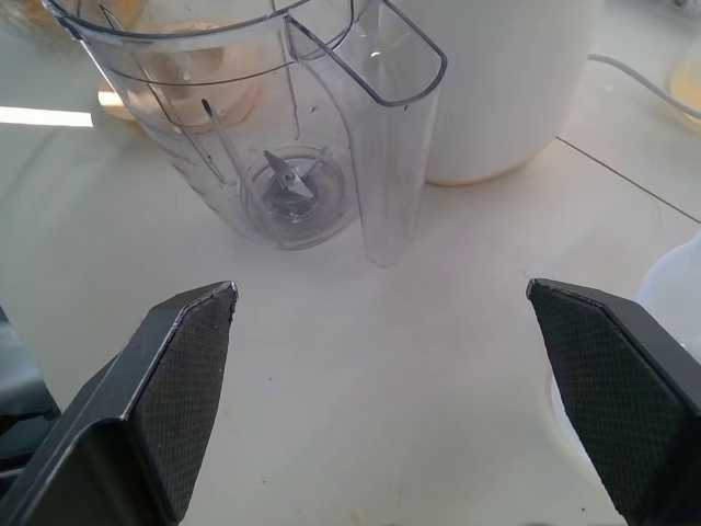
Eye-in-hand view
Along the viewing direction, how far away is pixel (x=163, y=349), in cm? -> 6.6 centimetres
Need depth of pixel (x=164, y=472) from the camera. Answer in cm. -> 6.2 centimetres
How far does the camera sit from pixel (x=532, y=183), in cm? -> 30.9 centimetres
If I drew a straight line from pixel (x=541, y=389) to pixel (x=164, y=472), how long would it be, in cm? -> 23.2 centimetres
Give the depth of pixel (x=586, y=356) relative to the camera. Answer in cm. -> 7.8 centimetres
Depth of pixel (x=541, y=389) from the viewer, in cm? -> 24.4 centimetres
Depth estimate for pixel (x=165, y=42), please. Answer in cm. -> 12.0 centimetres
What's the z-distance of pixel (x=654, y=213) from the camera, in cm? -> 29.2 centimetres
